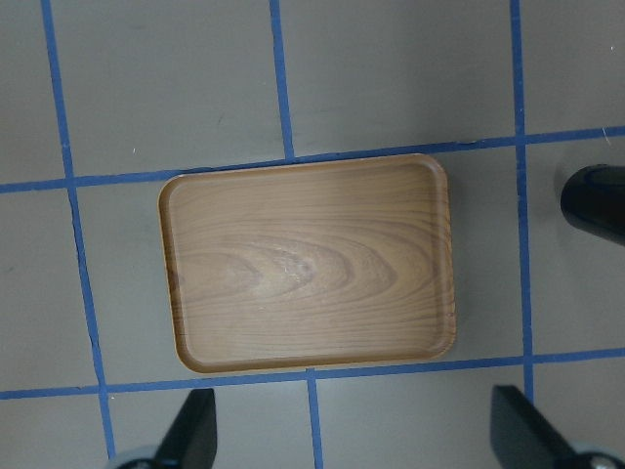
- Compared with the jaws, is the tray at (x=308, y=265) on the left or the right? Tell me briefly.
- Left!
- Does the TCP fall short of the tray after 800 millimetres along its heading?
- no
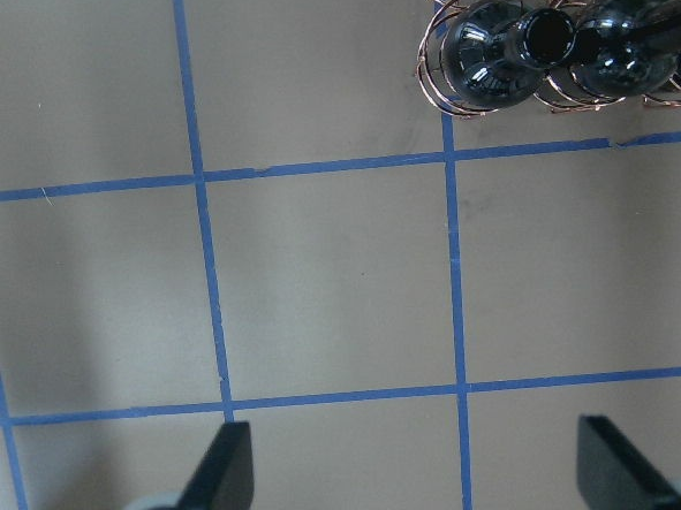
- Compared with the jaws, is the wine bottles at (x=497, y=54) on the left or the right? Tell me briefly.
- Right!
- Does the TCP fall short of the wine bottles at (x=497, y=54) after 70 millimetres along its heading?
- yes
